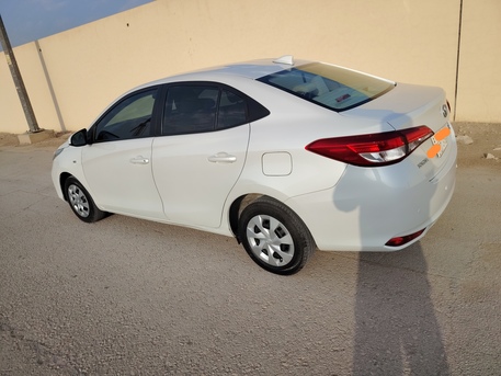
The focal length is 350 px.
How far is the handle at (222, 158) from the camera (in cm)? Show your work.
Endpoints: (208, 157), (236, 157)
True size ≈ 19.4 cm
Size in the image = 236 - 208 = 28 px
Depth = focal length · true size / size in the image = 350 · 19.4 / 28 = 242.5 cm
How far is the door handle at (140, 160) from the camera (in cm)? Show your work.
Endpoints: (130, 159), (149, 160)
True size ≈ 16.4 cm
Size in the image = √((149 - 130)² + (160 - 159)²) = 19 px
Depth = focal length · true size / size in the image = 350 · 16.4 / 19 = 302.1 cm
